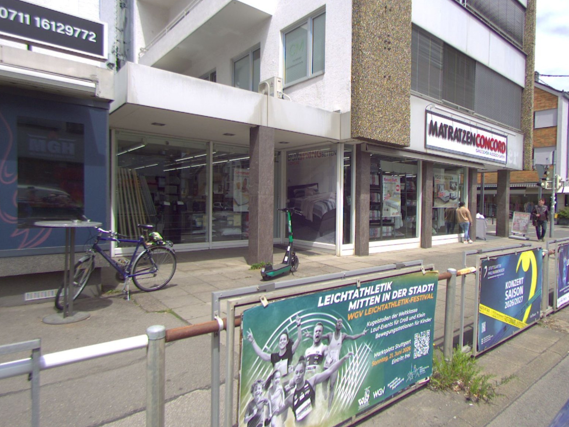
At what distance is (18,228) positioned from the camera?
477 centimetres

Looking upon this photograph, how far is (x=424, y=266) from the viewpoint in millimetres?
8295

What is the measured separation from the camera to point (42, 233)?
4922 millimetres

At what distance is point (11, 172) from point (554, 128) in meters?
33.4

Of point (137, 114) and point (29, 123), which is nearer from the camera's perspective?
point (29, 123)

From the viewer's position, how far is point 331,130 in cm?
888

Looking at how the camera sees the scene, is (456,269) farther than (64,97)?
Yes

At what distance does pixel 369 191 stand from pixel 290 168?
8.50 feet

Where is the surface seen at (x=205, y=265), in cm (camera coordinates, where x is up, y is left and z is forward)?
(-103, 162, 767)

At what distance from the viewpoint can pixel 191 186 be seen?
54.6 feet

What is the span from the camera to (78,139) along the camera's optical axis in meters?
5.17

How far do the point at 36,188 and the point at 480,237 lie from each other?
15.0 meters

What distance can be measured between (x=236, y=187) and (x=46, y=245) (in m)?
5.89

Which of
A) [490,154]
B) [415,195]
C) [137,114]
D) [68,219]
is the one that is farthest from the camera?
[490,154]

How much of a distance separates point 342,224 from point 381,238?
4.14 ft

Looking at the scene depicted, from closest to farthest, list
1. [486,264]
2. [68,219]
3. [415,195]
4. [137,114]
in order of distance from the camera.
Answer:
[68,219] → [137,114] → [486,264] → [415,195]

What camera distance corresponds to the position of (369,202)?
9.76 meters

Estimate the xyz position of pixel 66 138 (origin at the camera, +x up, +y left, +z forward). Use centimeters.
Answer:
(99, 297, 507)

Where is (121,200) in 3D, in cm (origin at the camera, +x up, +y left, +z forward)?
(30, 394, 900)

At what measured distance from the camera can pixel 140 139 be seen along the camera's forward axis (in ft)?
30.3

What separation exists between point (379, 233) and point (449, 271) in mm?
4022

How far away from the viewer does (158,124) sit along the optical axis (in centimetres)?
791

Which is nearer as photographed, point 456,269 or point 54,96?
point 54,96
